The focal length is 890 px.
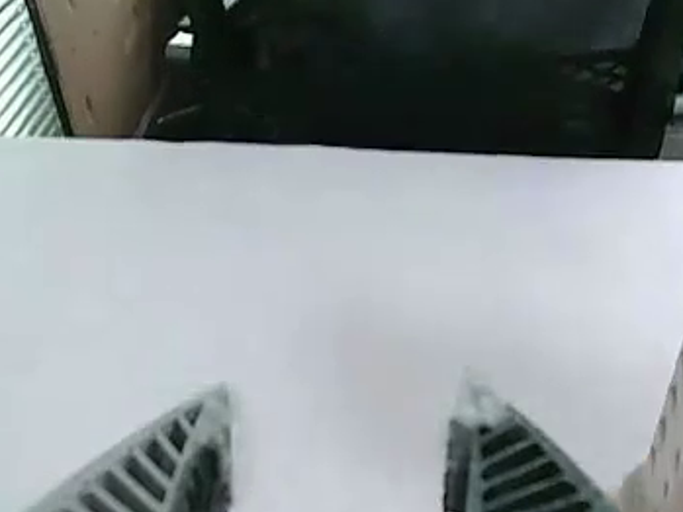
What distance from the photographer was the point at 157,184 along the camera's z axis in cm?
43.3

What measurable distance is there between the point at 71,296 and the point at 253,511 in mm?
131

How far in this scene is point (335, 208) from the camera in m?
0.420

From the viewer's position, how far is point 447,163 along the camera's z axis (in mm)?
448

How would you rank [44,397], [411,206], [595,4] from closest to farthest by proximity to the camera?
[44,397], [411,206], [595,4]

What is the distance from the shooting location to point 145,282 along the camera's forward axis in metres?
0.381

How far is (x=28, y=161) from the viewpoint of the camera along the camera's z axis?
446 millimetres

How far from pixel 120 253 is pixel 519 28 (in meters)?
0.419

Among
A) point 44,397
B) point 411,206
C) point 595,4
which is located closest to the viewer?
point 44,397

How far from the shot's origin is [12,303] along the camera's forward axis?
0.370m

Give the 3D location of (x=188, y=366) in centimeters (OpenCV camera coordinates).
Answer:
(-6.0, 4.4, 34.8)

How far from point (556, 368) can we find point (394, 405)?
0.218 feet

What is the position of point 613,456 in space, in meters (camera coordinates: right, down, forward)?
(0.096, 0.071, 0.328)

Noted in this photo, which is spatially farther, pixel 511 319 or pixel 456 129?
pixel 456 129

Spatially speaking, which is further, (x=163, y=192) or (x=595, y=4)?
(x=595, y=4)

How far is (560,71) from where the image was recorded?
71.3 centimetres

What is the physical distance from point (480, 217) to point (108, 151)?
7.57 inches

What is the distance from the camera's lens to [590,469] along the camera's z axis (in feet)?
1.062

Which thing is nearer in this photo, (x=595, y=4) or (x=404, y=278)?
(x=404, y=278)

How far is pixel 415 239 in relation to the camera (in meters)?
0.406

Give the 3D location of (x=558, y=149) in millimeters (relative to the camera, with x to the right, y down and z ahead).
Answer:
(181, -90, 764)

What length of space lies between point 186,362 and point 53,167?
0.153m

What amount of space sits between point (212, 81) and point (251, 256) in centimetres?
40.6
